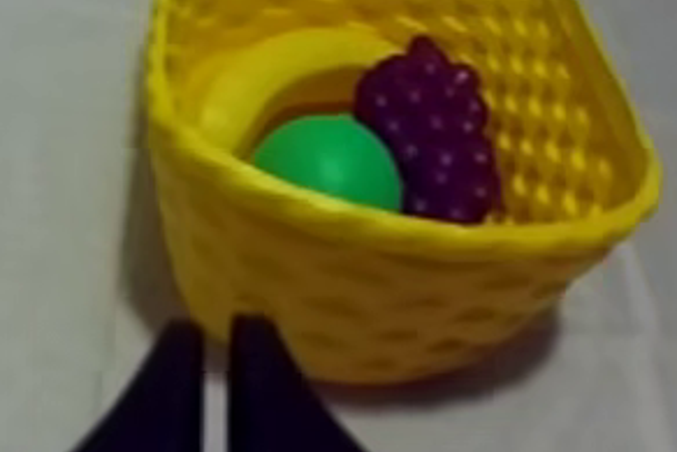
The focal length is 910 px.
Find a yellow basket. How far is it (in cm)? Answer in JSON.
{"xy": [376, 283], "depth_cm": 25.6}
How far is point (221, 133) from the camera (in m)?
0.377
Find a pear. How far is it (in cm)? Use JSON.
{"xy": [325, 161], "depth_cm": 32.9}
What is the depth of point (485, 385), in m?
0.330
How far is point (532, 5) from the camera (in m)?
0.396
